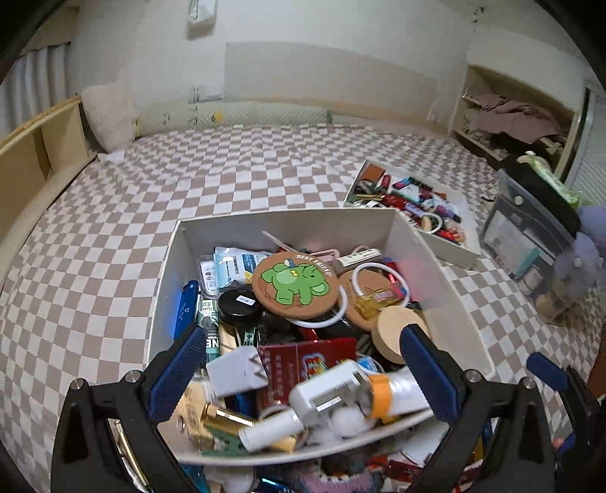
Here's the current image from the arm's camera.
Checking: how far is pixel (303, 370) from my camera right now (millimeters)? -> about 183 millimeters
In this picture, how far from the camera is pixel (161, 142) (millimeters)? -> about 692 millimeters
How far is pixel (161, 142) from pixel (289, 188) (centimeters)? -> about 60.8 centimeters
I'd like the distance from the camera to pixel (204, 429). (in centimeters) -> about 14.8 centimeters
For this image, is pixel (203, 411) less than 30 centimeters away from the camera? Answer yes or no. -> yes
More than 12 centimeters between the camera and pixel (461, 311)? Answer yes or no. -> yes
